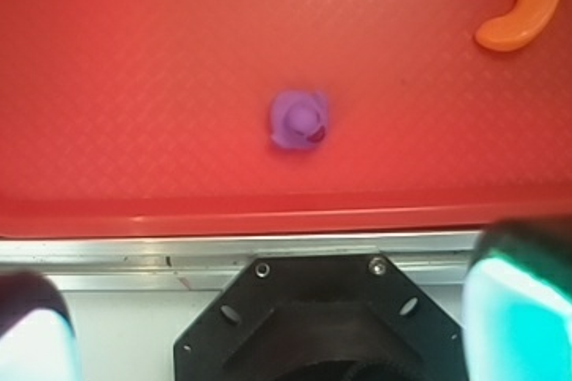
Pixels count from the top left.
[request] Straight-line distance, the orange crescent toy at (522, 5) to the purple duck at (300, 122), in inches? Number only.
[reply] 5.5
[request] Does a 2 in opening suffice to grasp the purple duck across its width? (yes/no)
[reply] Yes
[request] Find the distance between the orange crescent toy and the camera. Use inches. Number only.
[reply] 11.1
